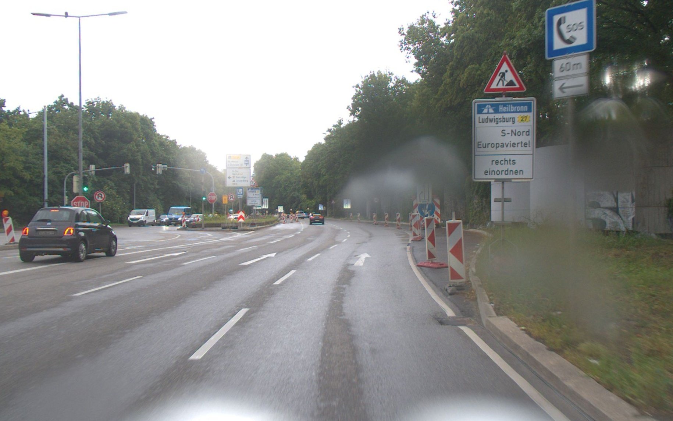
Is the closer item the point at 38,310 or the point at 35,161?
the point at 38,310

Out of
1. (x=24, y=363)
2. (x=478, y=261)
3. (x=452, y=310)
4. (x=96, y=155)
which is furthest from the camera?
(x=96, y=155)

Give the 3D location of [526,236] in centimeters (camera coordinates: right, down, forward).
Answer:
(667, 87, 2077)

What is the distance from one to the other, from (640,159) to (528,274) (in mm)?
15825

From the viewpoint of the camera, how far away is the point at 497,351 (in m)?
6.42

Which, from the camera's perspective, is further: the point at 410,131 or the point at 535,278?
the point at 410,131

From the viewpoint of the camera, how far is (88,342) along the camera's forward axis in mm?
6689

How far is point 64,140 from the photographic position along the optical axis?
2604 inches

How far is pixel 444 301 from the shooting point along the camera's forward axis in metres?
9.53

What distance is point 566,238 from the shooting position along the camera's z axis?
19.9 metres

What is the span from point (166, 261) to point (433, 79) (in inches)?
802

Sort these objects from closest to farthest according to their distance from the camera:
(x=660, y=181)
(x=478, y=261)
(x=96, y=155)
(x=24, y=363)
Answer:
(x=24, y=363) < (x=478, y=261) < (x=660, y=181) < (x=96, y=155)

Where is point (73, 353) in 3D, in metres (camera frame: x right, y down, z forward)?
(-2.74, 1.42, 6.24)

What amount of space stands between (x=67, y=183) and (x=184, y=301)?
62097 millimetres

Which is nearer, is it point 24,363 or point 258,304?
point 24,363

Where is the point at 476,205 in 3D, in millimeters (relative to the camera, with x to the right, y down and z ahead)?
(11152, -343, 46937)

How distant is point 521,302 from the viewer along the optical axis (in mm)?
7977

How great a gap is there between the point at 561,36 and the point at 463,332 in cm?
363

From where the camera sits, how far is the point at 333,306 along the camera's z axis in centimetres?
921

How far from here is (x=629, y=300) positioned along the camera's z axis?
27.1 feet

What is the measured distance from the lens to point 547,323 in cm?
670

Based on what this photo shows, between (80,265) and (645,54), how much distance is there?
1554 cm

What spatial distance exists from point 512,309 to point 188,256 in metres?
12.9
